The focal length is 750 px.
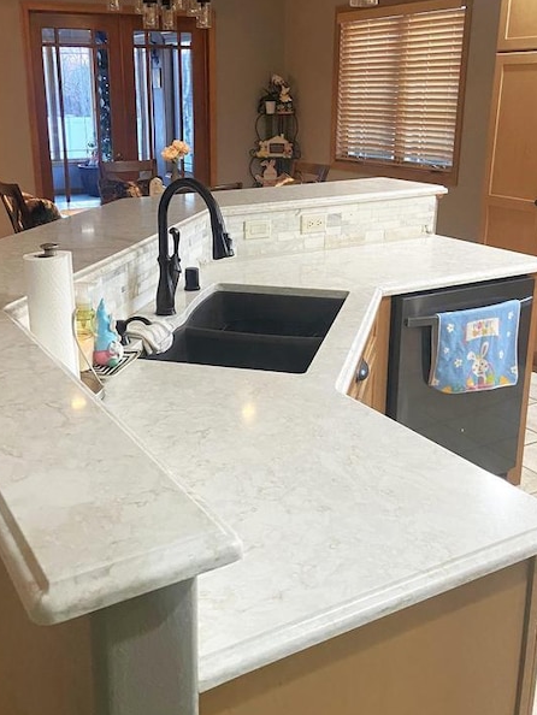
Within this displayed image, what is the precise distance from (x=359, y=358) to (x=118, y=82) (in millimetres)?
4927

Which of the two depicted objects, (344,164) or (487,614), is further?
(344,164)

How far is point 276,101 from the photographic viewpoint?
21.9 feet

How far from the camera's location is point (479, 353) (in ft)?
8.66

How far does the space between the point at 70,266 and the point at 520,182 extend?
346 centimetres

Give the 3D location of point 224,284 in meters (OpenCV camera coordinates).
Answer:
(-0.15, -0.24, 2.50)

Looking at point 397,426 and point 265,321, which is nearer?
point 397,426

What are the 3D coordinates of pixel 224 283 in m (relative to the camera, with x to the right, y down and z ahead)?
(-0.15, -0.25, 2.51)

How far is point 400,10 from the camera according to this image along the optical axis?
17.8 ft

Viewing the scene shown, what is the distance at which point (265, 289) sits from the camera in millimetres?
2477

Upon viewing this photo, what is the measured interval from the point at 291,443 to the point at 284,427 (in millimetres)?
72

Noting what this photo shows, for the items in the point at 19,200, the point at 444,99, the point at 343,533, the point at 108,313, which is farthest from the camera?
the point at 444,99

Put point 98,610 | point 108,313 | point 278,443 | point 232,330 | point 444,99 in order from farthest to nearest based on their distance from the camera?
point 444,99 > point 232,330 > point 108,313 > point 278,443 > point 98,610

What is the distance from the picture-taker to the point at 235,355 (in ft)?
6.95

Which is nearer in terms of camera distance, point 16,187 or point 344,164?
point 16,187

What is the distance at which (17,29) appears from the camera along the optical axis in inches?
218

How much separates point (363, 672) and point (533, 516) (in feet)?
1.12

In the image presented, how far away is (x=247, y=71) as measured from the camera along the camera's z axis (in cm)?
663

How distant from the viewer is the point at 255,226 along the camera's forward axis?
9.43ft

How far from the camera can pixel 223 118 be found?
661 centimetres

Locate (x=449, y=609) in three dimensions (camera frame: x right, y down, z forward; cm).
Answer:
(25, 34, 106)

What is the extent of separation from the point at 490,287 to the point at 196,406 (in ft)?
4.98

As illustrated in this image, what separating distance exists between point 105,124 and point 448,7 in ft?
9.30
